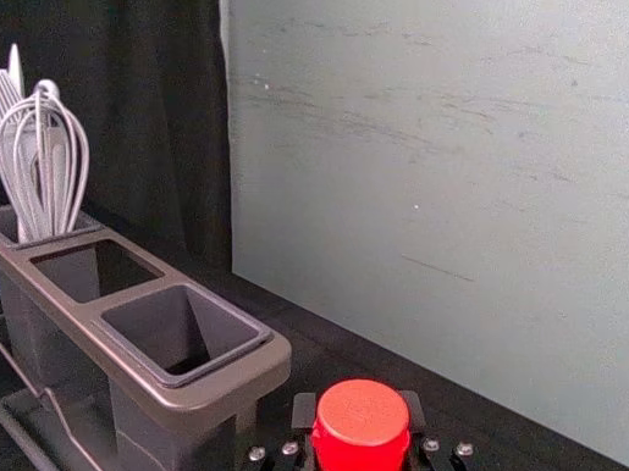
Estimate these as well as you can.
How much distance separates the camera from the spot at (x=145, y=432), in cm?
20.3 cm.
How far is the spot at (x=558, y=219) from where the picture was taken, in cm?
62.0 cm.
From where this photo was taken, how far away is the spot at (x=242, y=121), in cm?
92.4 cm.
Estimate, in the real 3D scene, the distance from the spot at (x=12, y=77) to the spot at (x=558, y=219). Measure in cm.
60.4 cm.
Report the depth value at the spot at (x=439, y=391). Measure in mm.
423 mm.
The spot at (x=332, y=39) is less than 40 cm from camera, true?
No.
